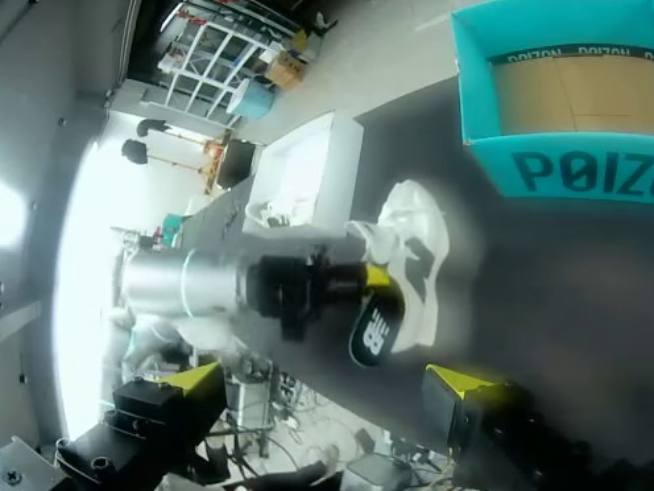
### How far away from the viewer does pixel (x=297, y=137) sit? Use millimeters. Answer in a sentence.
The estimated depth of pixel (x=297, y=137) from the camera is 768 mm.

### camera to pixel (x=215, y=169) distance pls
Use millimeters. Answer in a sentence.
In this image, the depth of pixel (x=215, y=169) is roughly 4406 mm.

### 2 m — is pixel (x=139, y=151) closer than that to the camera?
Nope.

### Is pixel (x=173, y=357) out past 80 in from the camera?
Yep.

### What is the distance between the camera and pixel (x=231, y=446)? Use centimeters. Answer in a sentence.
In camera coordinates, pixel (x=231, y=446) has a depth of 219.9 cm.

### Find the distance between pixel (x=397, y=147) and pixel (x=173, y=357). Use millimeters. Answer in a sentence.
The actual distance between pixel (x=397, y=147) and pixel (x=173, y=357) is close to 4199 mm.

